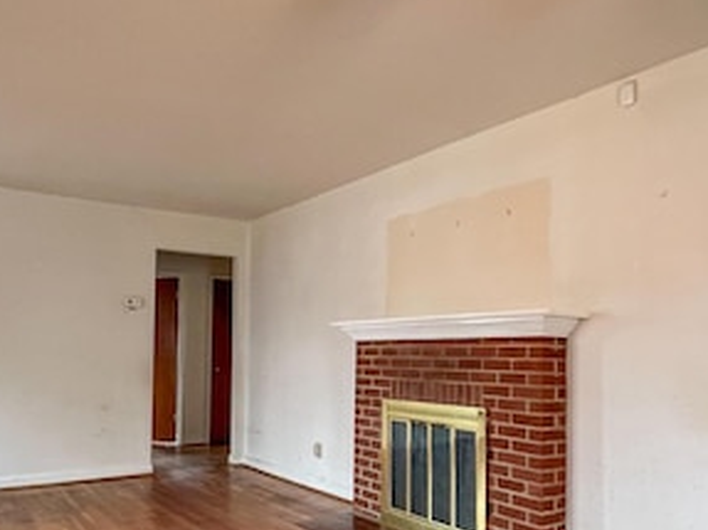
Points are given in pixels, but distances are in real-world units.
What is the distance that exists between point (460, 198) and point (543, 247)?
832mm

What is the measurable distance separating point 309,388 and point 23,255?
103 inches

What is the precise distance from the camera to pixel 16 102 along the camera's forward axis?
374 cm

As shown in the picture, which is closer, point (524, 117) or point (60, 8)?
point (60, 8)

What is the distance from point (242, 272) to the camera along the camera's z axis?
22.1 ft

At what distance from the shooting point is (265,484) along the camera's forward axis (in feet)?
17.7

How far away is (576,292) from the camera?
10.5 ft

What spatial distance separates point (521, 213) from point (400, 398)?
4.62ft

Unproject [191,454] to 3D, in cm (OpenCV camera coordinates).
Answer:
(-174, 213, 707)

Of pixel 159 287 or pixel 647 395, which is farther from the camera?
pixel 159 287

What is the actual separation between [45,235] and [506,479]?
14.6 ft

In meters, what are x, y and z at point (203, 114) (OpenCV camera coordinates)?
(-0.81, -0.81, 3.80)

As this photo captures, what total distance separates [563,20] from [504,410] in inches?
73.7

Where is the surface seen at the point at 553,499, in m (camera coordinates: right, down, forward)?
(1.01, 1.18, 3.02)

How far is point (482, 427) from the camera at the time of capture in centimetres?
340

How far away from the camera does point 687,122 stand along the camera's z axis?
2780 millimetres

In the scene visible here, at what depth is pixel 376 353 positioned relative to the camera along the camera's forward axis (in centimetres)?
437

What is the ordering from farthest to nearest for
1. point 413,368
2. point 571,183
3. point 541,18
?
point 413,368
point 571,183
point 541,18

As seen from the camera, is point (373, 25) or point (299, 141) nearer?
point (373, 25)

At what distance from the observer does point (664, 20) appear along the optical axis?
2.56m

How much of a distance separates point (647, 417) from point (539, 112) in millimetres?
1754

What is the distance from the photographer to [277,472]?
5.78 meters

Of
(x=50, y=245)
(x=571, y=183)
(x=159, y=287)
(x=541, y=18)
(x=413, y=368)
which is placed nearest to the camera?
(x=541, y=18)
